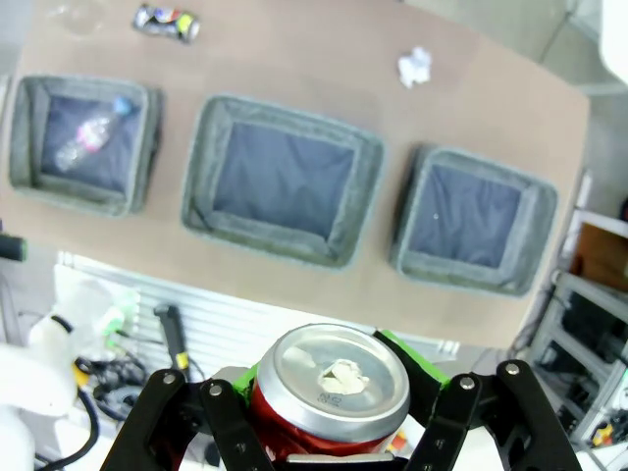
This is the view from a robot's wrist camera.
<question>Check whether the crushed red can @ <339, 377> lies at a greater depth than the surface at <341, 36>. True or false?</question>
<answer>false</answer>
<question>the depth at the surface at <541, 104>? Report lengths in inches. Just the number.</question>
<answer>22.8</answer>
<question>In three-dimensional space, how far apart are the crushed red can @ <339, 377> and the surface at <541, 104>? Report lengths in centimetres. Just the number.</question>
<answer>71.8</answer>
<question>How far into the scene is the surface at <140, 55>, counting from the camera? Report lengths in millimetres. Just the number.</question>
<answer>515</answer>
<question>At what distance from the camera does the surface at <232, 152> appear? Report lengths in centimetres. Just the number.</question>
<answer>57.1</answer>
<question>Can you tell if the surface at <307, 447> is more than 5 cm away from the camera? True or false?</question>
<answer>true</answer>
